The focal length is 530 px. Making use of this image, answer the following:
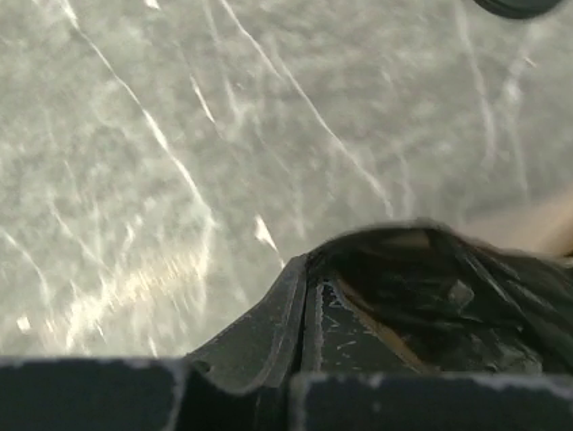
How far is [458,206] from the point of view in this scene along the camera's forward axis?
0.41m

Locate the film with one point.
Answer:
(539,312)

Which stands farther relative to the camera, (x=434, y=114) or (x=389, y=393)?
(x=434, y=114)

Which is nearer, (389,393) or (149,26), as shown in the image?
(389,393)

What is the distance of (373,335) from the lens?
9.0cm

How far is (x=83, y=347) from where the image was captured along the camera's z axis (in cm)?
38.8

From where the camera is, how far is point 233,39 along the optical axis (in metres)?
0.41

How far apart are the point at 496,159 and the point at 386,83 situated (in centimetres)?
10.8

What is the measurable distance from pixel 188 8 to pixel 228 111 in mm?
85

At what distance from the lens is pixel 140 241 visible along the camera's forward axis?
0.40 m

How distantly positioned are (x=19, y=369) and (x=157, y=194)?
0.37 metres

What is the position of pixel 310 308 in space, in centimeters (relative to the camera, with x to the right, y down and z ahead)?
(0.5, 1.8, 10.4)

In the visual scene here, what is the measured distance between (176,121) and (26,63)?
4.54 inches

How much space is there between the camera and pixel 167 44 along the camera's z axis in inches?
16.01

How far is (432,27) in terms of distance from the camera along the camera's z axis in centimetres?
42.0

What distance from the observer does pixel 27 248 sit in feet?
1.28

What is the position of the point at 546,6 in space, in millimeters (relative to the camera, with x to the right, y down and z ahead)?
(216, -174, 418)
